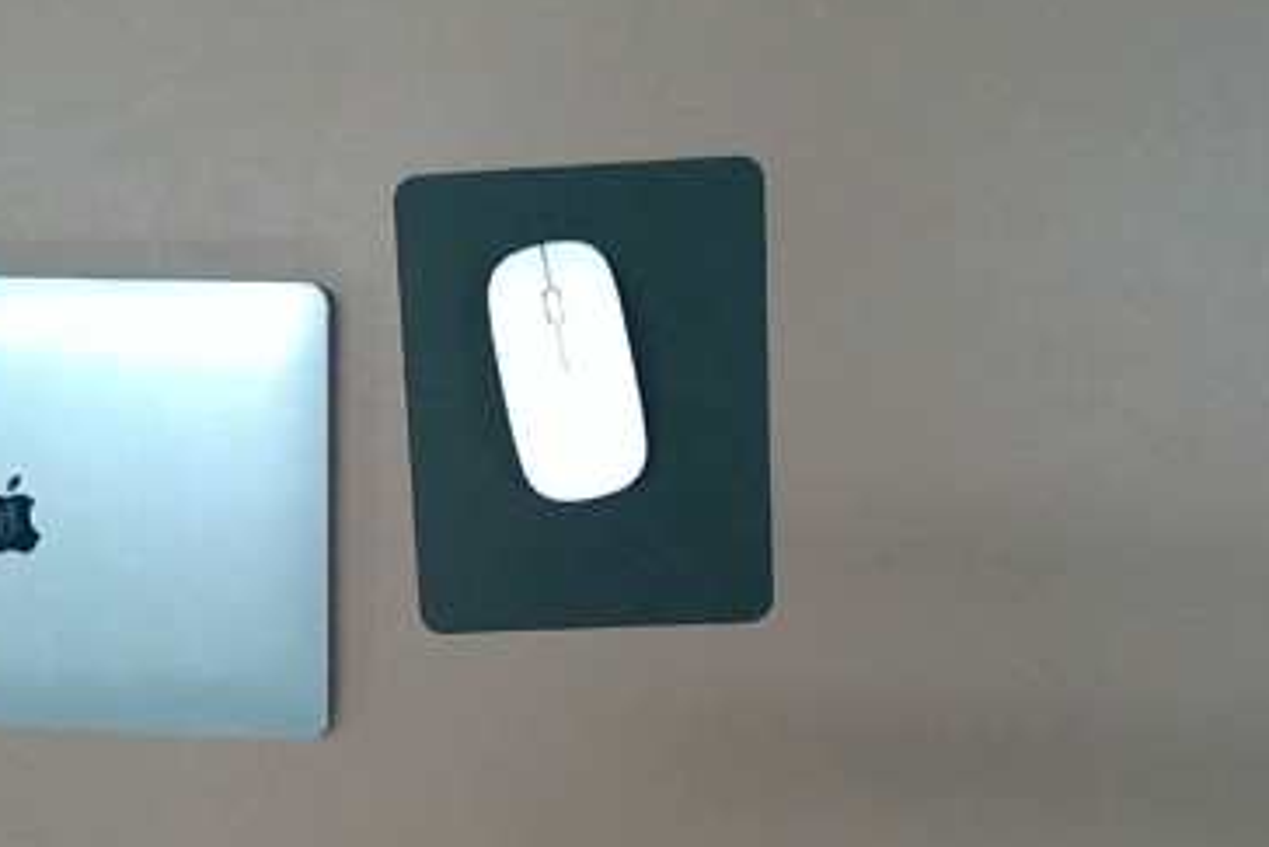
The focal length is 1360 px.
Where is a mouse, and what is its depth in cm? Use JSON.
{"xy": [552, 294], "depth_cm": 58.8}
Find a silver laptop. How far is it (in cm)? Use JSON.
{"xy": [1, 503], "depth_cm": 63.0}
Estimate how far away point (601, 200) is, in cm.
59.9
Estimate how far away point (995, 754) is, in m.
0.64
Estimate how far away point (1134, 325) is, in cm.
59.8
